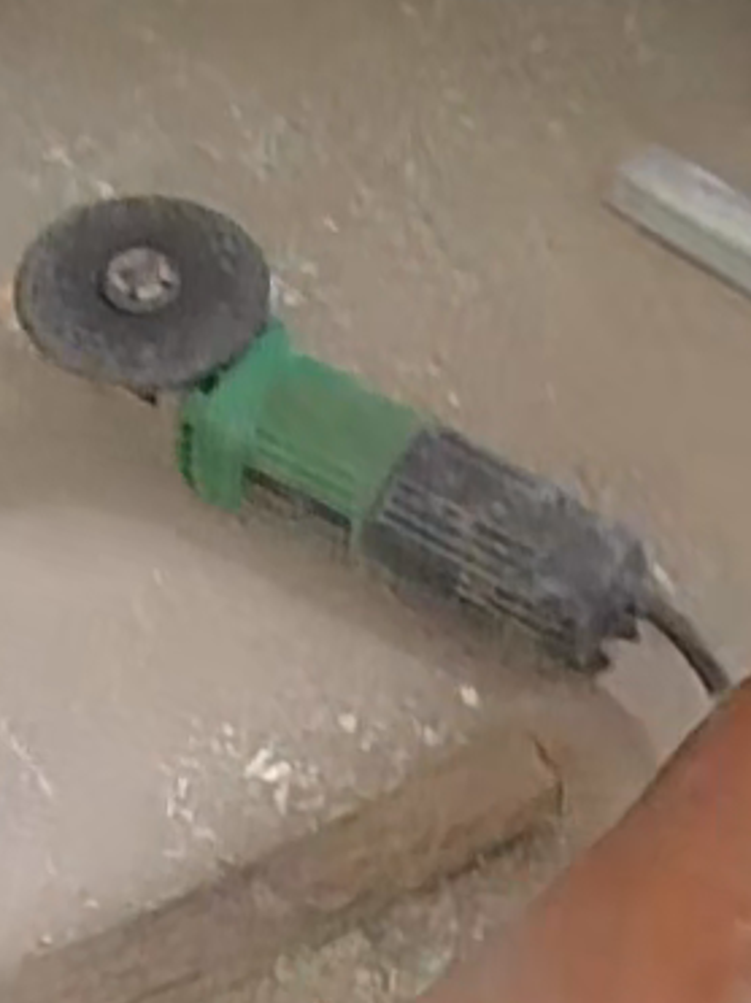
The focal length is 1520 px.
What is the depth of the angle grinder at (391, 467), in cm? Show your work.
Opposite edges: (92, 204), (713, 695)
True span ≈ 31.4 cm
Span in the image = √((713 − 92)² + (695 − 204)²) = 792 px
Depth = focal length × true span ÷ span in the image = 1520 × 31.4 ÷ 792 = 60.3 cm
